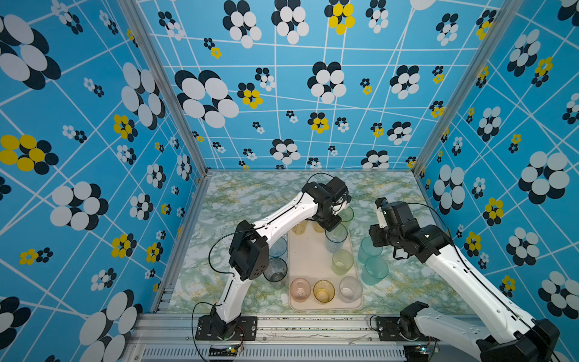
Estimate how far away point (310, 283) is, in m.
0.772
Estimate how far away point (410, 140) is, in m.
1.123
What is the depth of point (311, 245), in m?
0.941
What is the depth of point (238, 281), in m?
0.557
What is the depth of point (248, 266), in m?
0.518
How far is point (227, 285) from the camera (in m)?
0.594
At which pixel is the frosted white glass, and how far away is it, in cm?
(350, 290), 82.4 cm
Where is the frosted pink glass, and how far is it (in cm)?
(300, 288), 83.1 cm
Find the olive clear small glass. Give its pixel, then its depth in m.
(324, 291), 0.826 m
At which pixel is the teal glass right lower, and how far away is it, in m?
(376, 269), 0.828 m
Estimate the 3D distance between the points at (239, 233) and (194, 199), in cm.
76.5
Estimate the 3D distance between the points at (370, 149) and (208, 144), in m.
0.848
